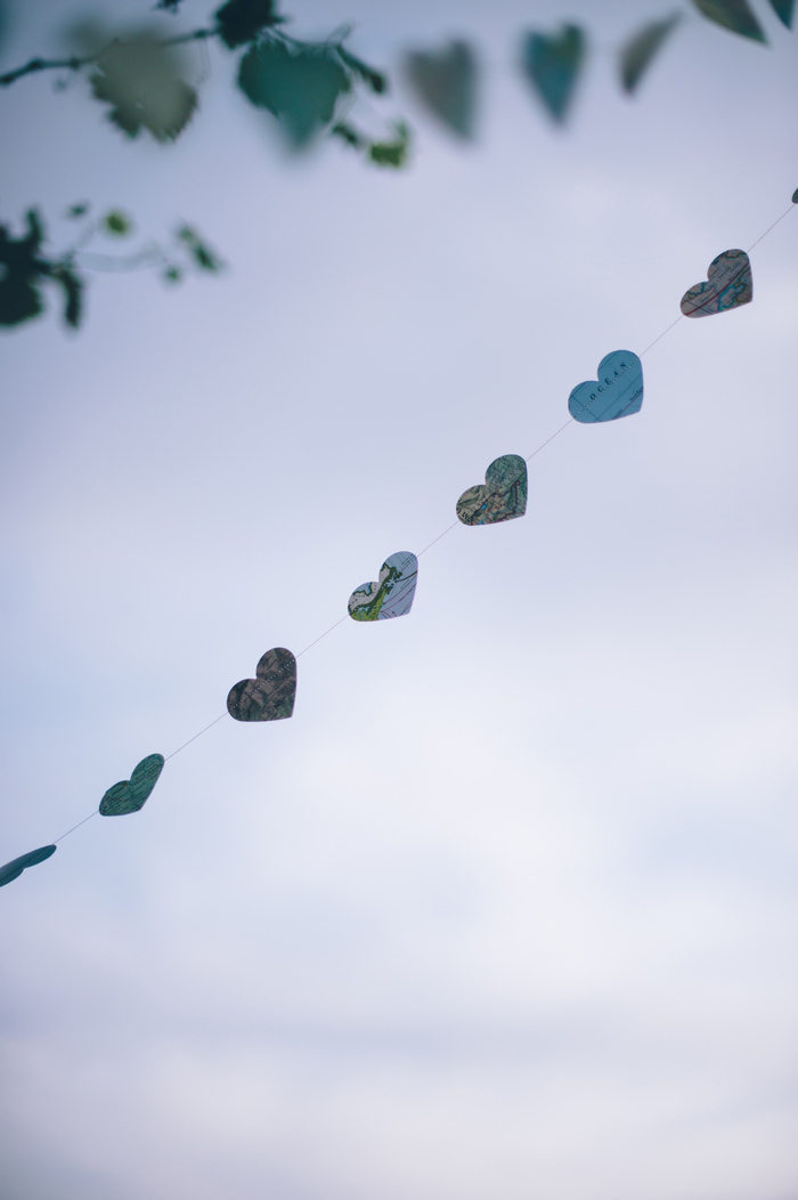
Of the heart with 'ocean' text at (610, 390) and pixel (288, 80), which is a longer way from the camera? heart with 'ocean' text at (610, 390)
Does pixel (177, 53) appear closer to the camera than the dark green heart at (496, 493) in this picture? Yes.
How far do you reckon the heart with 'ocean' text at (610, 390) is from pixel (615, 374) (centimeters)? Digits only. 1.0
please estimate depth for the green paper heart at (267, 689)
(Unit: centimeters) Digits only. 56.1
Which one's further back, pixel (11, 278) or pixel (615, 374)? pixel (615, 374)
